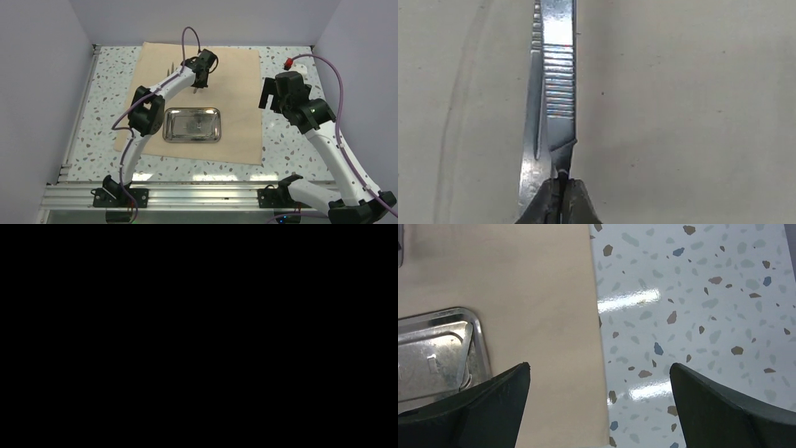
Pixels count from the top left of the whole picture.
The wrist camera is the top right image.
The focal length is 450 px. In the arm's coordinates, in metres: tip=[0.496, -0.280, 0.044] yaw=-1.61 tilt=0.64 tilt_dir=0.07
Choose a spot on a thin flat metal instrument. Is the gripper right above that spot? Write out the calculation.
Thin flat metal instrument: pixel (558, 6)
Spot straight below the gripper: (571, 168)
Offset right in the image ≈ 0.001 m
Offset up in the image ≈ 0.057 m
Image right, in the arm's axes = (cos(yaw), sin(yaw)) = (cos(-1.61), sin(-1.61)) = (-0.039, -0.999)
Image up, in the arm's axes = (-sin(yaw), cos(yaw)) = (0.999, -0.039)
Move = offset right × image right + offset up × image up = 0.001 × (-0.039, -0.999) + 0.057 × (0.999, -0.039) = (0.057, -0.003) m
Target = tip + move = (0.496, -0.280) + (0.057, -0.003) = (0.553, -0.283) m
Distance to move = √(0.057² + (-0.003)²) = 0.057 m
Lined up (within 0.02 m)? 0.057 ≥ 0.02, so no
